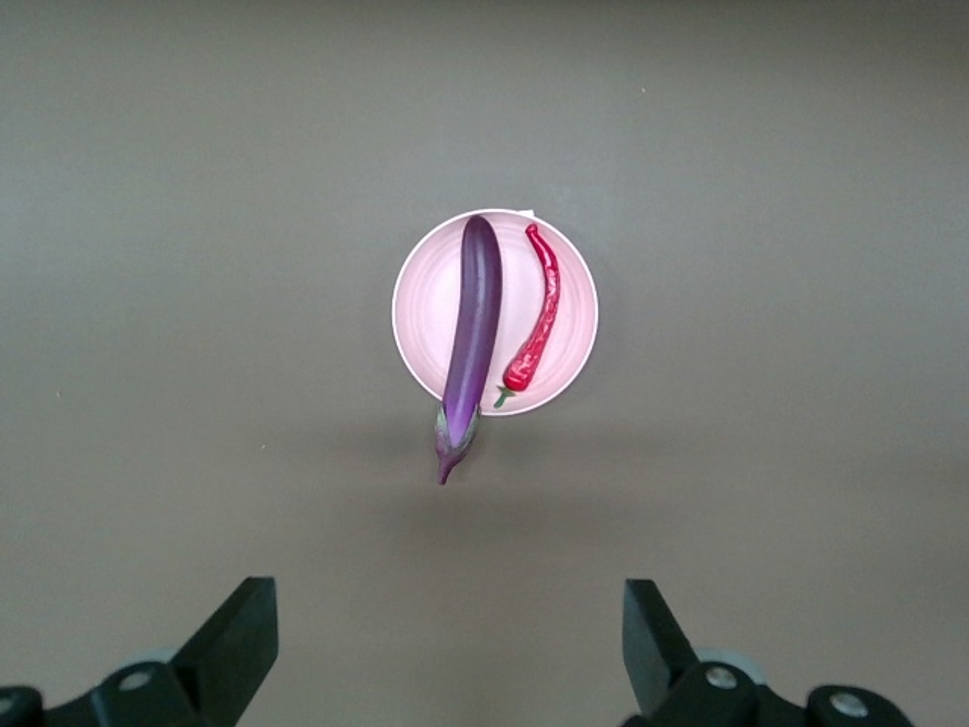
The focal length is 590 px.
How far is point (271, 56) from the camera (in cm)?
57.2
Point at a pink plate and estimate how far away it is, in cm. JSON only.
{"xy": [429, 280], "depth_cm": 57.6}
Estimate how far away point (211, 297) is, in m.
0.598
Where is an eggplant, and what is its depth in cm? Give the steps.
Location: (479, 309)
Edge pixels: (454, 466), (488, 223)
Size in the image = sqrt((488 - 454)^2 + (466 - 223)^2) = 245 px
Real size ≈ 22.8 cm
Depth = focal length * real size / size in the image = 590 * 22.8 / 245 = 54.9 cm
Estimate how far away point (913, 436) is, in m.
0.582
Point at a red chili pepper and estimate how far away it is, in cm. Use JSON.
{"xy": [520, 371], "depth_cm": 57.3}
